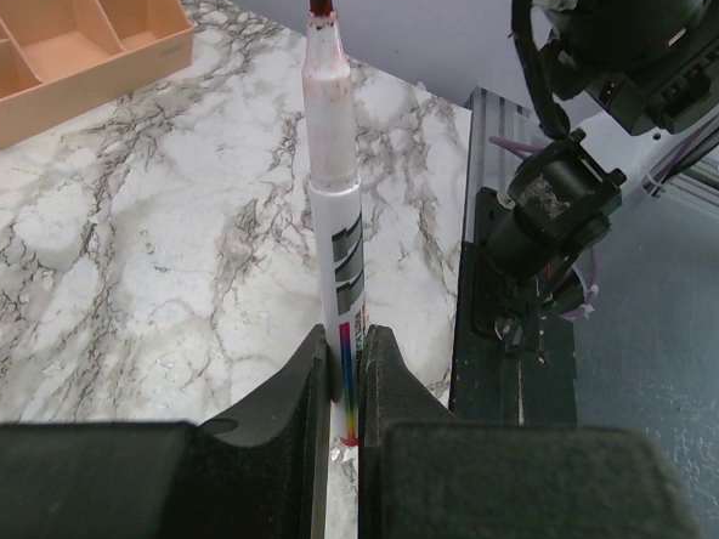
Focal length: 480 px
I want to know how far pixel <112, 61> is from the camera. 41.5 centimeters
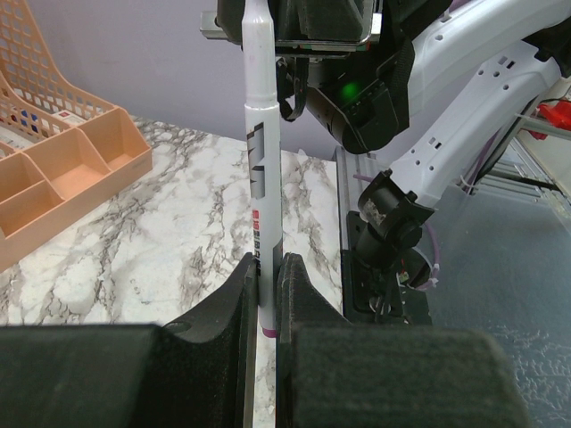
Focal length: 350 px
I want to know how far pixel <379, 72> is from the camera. 25.3 centimeters
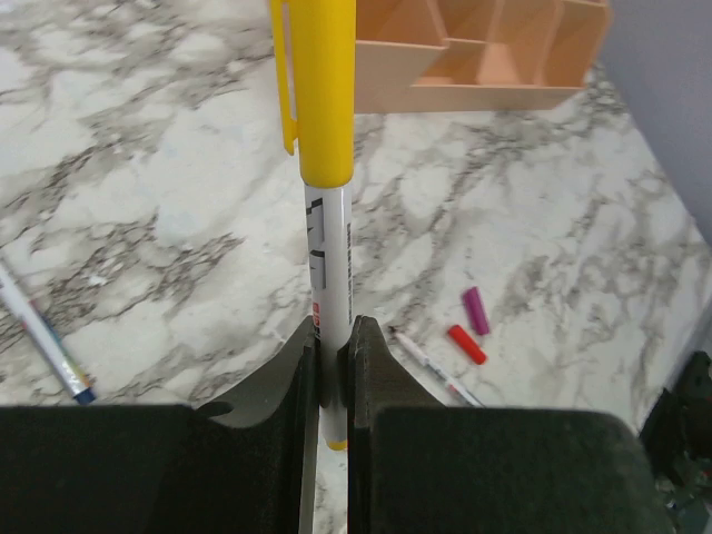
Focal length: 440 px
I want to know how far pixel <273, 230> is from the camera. 31.4 centimeters
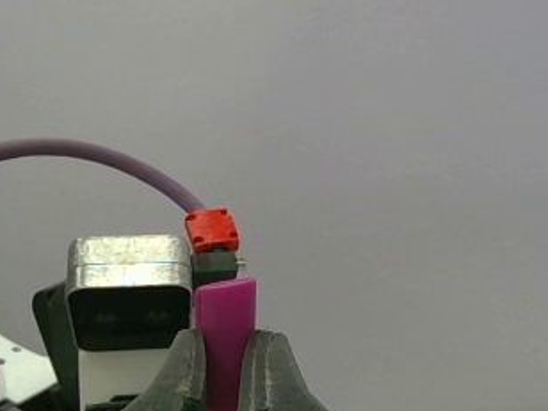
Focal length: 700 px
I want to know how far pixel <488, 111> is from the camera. 78.2 centimeters
